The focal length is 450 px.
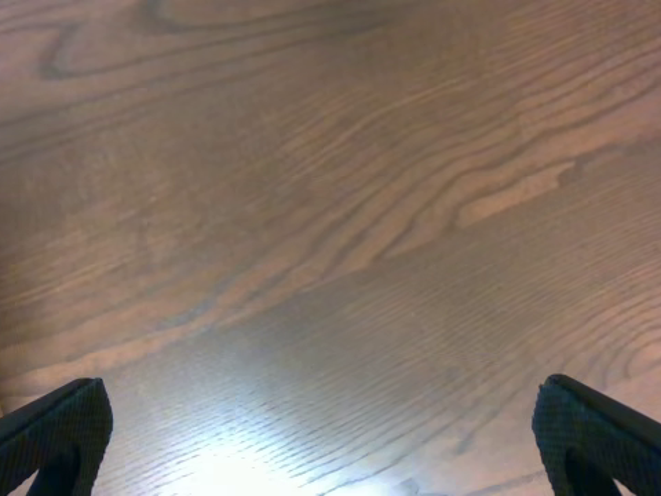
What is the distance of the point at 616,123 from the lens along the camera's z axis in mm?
407

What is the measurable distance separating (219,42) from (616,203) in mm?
379

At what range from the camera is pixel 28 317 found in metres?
0.362

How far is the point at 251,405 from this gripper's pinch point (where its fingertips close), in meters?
0.301

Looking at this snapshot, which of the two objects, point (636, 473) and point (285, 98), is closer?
point (636, 473)

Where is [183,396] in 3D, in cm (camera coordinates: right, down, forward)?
(-12.2, 12.3, 36.9)

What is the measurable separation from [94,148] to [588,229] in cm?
43.6

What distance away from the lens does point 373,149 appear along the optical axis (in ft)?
1.278

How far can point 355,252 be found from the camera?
385mm

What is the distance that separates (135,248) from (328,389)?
0.660ft

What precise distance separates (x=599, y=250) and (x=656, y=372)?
0.391ft

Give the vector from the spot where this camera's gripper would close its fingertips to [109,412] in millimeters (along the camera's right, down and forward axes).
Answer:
(-47, 2, 3)

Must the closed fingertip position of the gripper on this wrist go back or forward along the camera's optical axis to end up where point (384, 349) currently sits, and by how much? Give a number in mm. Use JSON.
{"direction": "forward", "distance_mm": 288}

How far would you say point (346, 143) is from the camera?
388mm

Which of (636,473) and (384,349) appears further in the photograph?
(384,349)

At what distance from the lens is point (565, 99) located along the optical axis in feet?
1.326

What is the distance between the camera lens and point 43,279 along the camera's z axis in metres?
0.365

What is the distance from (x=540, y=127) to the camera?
0.401 metres

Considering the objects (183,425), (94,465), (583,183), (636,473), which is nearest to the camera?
(636,473)

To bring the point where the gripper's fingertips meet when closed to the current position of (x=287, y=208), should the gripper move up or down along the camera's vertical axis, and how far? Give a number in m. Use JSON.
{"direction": "up", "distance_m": 0.068}

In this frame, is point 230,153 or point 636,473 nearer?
point 636,473

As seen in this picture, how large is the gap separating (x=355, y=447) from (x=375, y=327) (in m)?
0.102

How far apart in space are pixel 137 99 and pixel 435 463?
40.2cm

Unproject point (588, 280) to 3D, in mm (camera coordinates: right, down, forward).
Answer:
(228, 29, 398)

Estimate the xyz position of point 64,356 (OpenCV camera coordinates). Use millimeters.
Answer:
(-221, 90, 363)

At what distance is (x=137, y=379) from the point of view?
36.7 centimetres

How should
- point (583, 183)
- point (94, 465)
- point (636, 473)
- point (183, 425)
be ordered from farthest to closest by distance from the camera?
point (583, 183)
point (183, 425)
point (94, 465)
point (636, 473)
